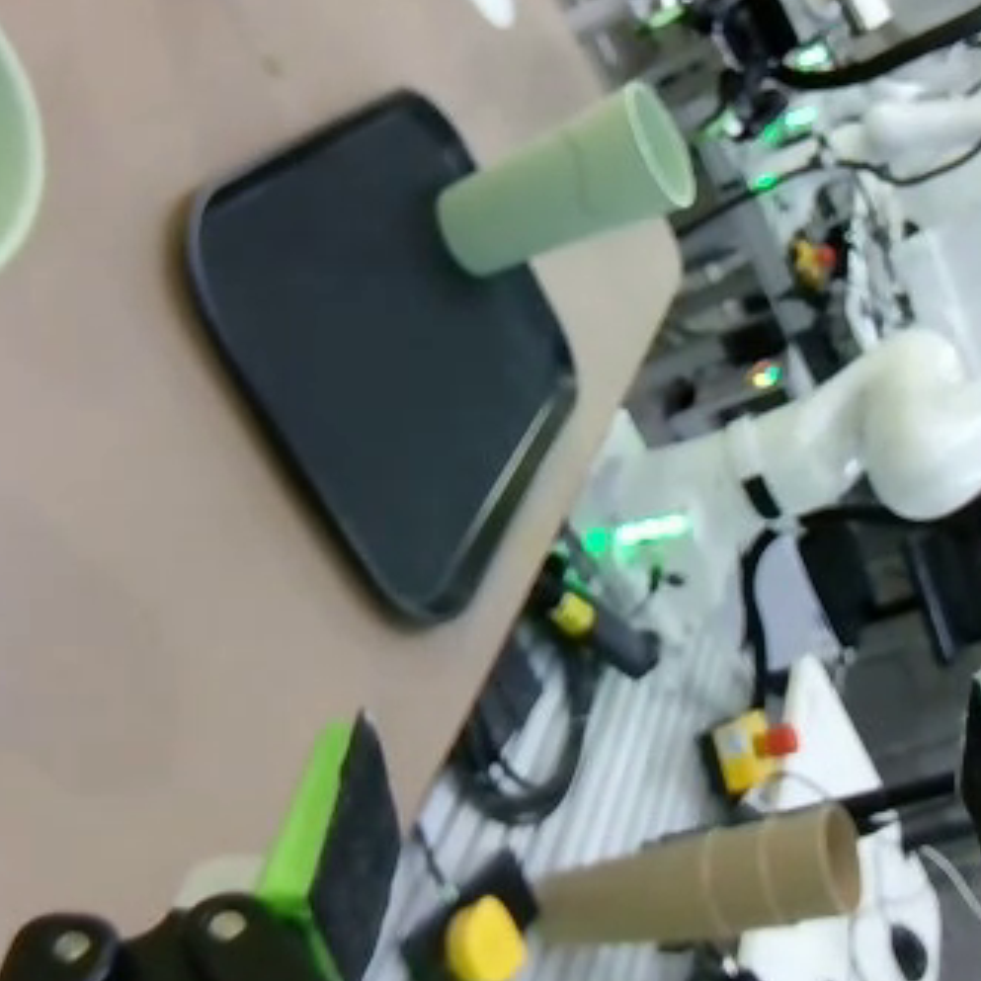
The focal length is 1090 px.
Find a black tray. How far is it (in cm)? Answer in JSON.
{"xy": [410, 386], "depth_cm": 63.2}
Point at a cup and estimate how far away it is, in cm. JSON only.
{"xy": [603, 173], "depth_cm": 68.1}
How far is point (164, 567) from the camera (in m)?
0.418
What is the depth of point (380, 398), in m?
0.599
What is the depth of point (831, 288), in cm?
262.4
